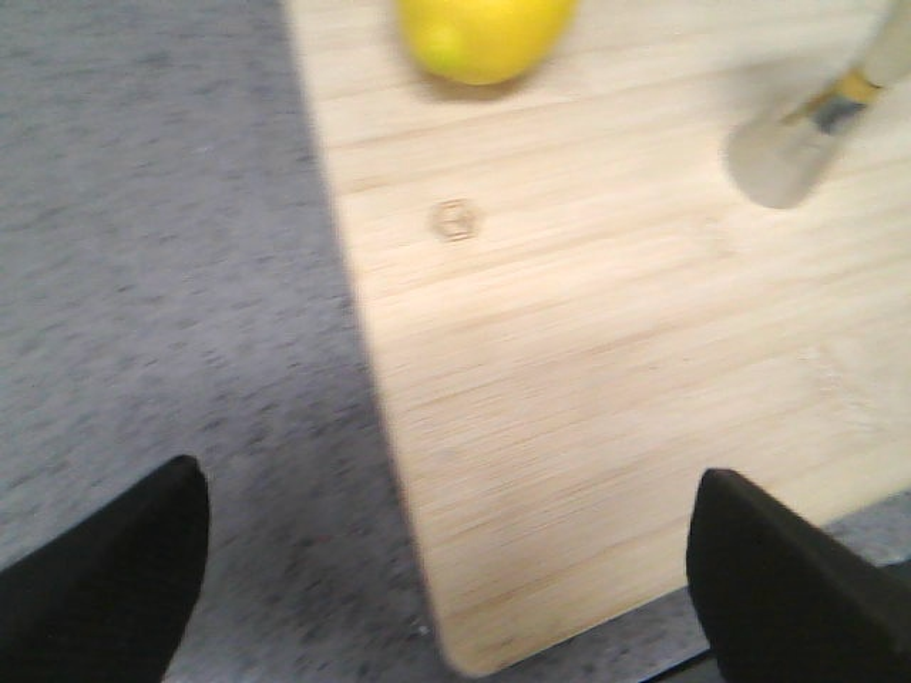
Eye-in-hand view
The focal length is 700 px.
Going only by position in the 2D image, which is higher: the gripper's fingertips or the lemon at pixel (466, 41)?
The lemon at pixel (466, 41)

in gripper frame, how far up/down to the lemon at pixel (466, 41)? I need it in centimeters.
Up 7.4 cm

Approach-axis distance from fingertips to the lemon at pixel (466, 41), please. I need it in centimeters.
Approx. 15.2 cm

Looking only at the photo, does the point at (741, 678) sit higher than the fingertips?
No

